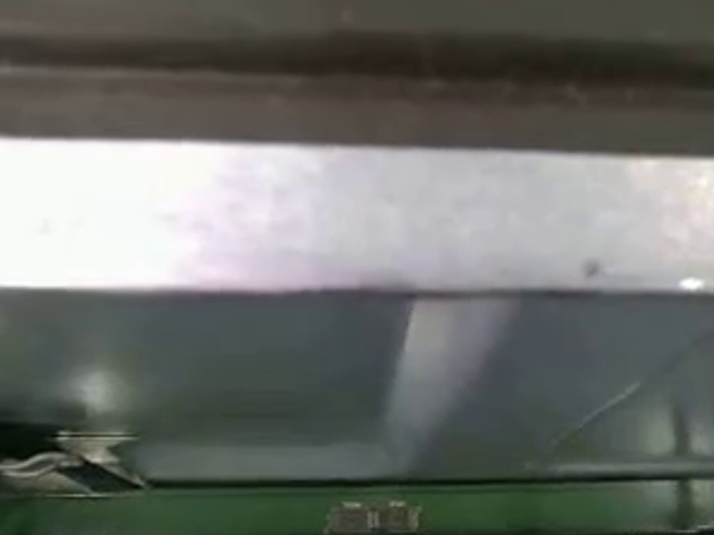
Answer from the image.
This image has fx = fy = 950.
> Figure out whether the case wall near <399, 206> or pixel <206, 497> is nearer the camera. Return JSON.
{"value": "case wall near <399, 206>"}
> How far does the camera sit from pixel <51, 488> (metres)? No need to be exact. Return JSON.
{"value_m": 0.18}
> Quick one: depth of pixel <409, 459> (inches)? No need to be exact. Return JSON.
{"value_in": 7}
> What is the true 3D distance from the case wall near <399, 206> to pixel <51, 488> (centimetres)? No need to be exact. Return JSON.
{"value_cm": 16}
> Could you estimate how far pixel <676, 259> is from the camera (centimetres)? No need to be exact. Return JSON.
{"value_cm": 4}
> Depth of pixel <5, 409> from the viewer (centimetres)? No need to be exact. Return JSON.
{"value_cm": 14}
